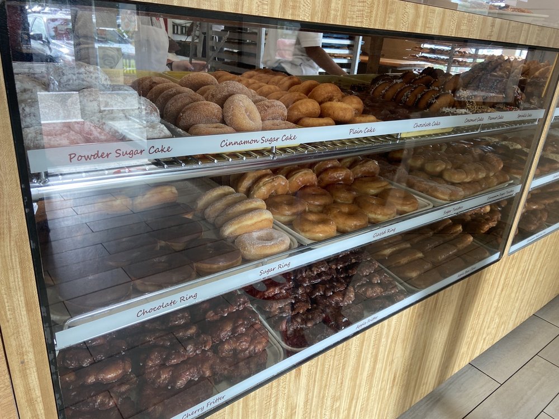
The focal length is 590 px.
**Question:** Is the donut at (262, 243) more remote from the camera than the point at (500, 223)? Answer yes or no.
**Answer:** no

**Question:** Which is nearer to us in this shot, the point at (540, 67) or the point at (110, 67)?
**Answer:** the point at (110, 67)

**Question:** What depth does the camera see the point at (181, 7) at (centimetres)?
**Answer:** approx. 73.2 centimeters

